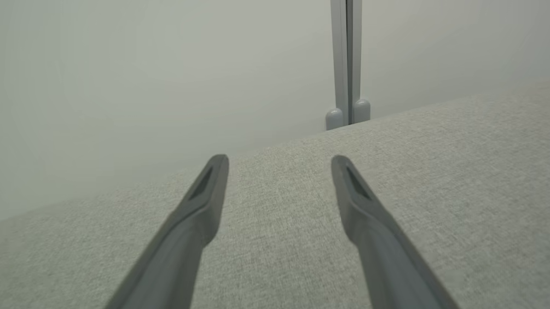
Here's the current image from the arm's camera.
the grey upright post at <346, 37> depth (from camera) = 19.4in.
pixel <74, 2> farther than pixel <329, 284> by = 9.4in.
pixel <278, 112> vs pixel <334, 1> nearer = Pixel <334, 1>.
